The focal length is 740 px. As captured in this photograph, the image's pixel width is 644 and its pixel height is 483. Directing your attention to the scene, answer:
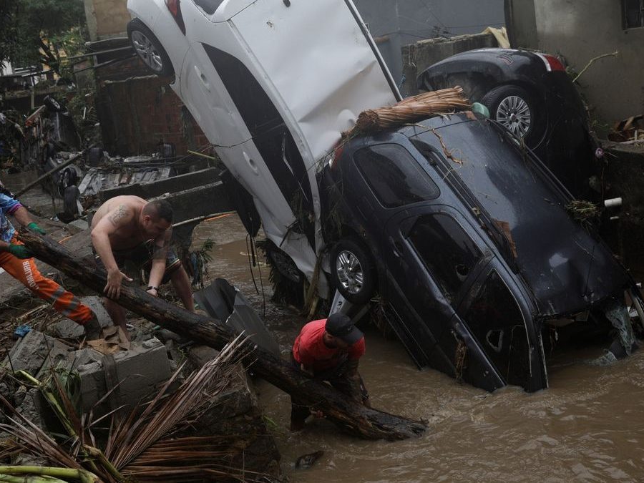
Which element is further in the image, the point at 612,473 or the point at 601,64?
the point at 601,64

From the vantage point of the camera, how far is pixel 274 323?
835 centimetres

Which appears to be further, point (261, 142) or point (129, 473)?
point (261, 142)

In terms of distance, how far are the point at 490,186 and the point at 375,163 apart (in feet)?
3.41

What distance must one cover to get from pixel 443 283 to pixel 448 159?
1.13 m

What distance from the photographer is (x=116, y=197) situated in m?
6.17

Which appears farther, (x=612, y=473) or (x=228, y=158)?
(x=228, y=158)

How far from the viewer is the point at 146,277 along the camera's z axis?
7235 millimetres

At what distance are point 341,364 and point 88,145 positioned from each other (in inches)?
571

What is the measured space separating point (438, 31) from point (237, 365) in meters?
12.1

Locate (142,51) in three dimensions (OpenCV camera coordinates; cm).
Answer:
(-198, -211, 822)

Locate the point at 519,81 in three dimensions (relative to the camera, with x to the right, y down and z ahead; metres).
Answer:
(2.32, -1.87, 8.63)

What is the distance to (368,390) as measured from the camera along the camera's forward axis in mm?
6253

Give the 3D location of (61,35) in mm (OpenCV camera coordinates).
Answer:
(-9629, -7631, 27509)

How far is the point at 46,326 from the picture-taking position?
19.6 feet

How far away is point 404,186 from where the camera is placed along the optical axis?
6.16 m

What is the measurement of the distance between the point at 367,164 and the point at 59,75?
23663mm

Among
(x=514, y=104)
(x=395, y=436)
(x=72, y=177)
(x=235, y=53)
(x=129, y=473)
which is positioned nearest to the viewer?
(x=129, y=473)

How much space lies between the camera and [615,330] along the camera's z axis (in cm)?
588

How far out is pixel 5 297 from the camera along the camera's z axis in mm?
7069

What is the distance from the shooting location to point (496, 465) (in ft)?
15.8

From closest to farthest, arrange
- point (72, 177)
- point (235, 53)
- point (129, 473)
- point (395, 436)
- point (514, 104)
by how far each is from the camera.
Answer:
point (129, 473)
point (395, 436)
point (235, 53)
point (514, 104)
point (72, 177)

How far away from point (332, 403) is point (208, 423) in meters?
0.97
